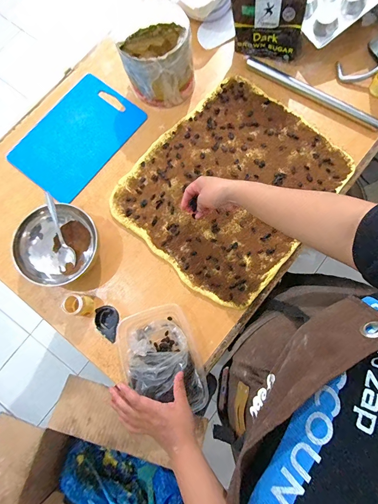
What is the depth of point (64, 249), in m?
0.596
